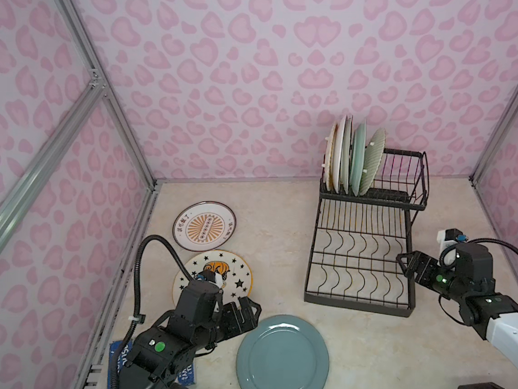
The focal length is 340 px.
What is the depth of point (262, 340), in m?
0.858
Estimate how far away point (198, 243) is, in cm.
105.3
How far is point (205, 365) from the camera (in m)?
0.833
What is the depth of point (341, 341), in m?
0.865
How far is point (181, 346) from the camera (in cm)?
53.3
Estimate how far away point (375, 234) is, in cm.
105.3
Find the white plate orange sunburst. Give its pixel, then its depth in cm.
(200, 226), 109.4 cm
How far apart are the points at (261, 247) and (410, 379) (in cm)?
52.9
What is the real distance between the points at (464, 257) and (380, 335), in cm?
33.9
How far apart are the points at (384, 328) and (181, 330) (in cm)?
53.8
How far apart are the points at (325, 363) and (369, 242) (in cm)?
38.2
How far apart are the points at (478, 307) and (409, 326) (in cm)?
31.3
